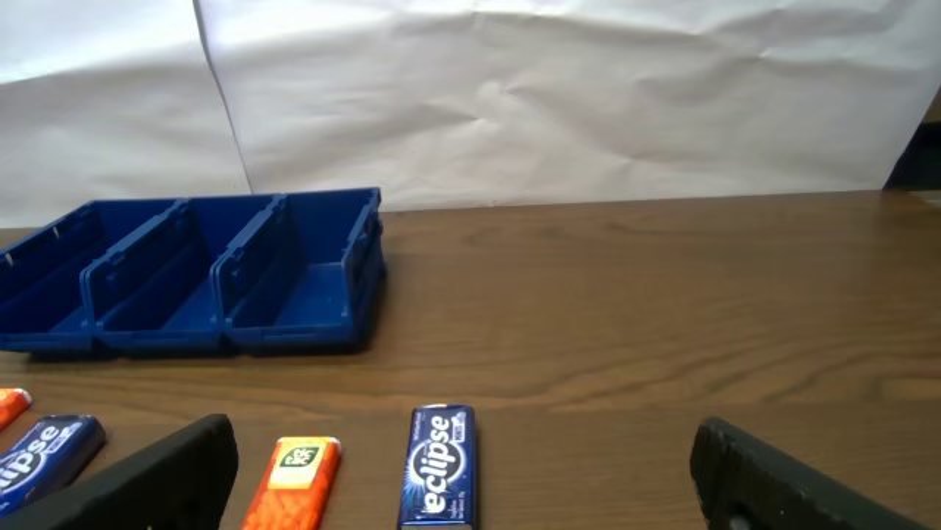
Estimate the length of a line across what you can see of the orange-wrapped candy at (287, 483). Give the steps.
Actual size ≈ 3.7 cm
Opposite edges: (265, 476), (327, 496)
Size in the image = √((327 − 265)² + (496 − 476)²) = 65 px
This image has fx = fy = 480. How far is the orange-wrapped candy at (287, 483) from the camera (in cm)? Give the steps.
Depth = focal length × actual size / size in the image = 480 × 3.7 / 65 = 27.3 cm
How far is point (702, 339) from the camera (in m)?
0.37
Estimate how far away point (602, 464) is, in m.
0.28
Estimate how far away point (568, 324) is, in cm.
39.9
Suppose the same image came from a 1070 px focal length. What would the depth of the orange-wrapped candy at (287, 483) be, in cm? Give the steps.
Depth = focal length × actual size / size in the image = 1070 × 3.7 / 65 = 60.9 cm
